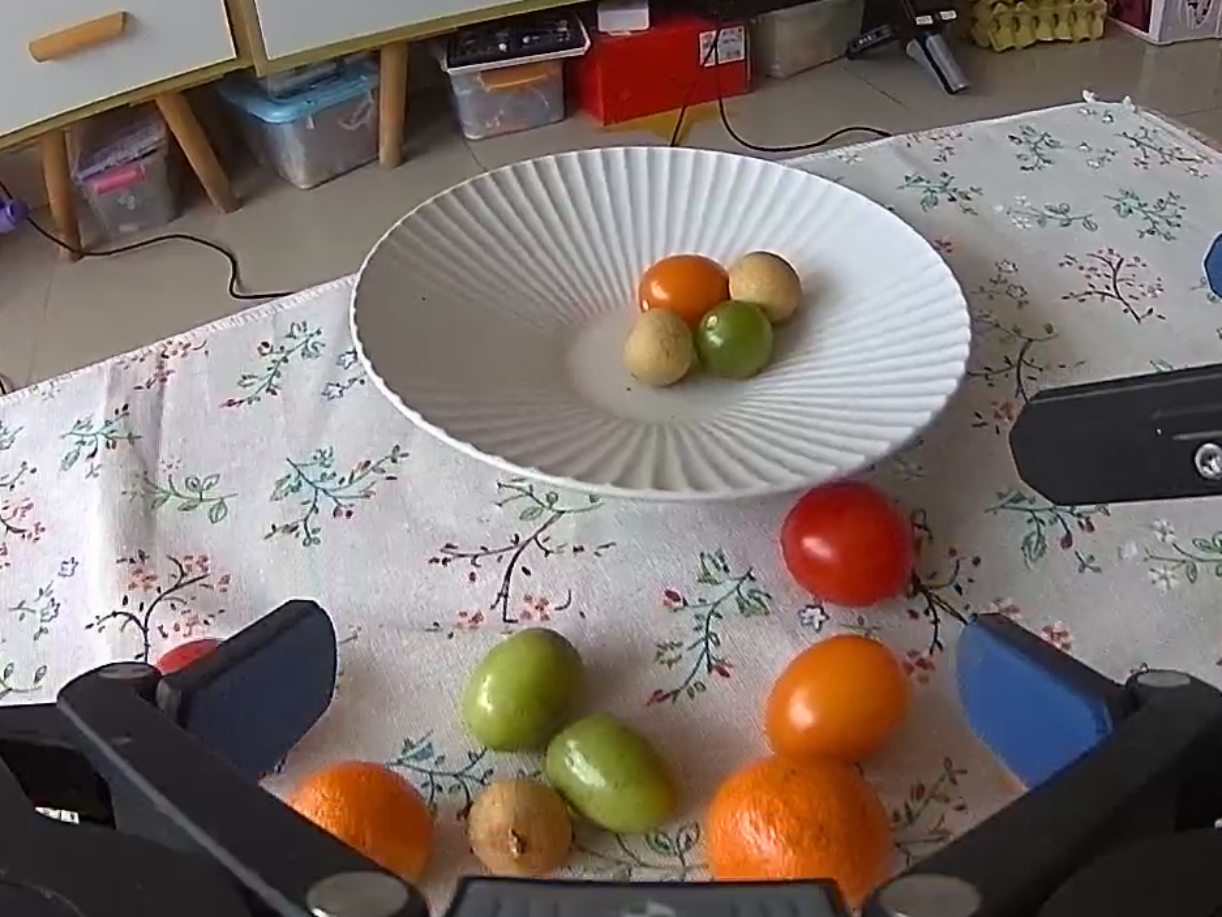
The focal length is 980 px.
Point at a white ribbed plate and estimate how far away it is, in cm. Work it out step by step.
Location: (468, 296)
Opposite edges: (351, 311), (970, 337)
Size in the image = √((970 - 351)² + (337 - 311)²) = 620 px
Real size ≈ 20.3 cm
Distance = focal length · real size / size in the image = 980 · 20.3 / 620 = 32.1 cm
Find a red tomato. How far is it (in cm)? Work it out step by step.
Location: (847, 541)
Opposite edges: (784, 560), (911, 531)
Size in the image = √((911 - 784)² + (560 - 531)²) = 130 px
Real size ≈ 3.6 cm
Distance = focal length · real size / size in the image = 980 · 3.6 / 130 = 27.1 cm
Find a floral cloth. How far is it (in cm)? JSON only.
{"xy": [25, 462], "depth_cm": 33.7}
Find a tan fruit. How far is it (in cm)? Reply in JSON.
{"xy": [519, 827], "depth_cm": 20.6}
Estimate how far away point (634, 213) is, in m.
0.392
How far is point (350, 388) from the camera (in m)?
0.361
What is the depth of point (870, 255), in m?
0.361
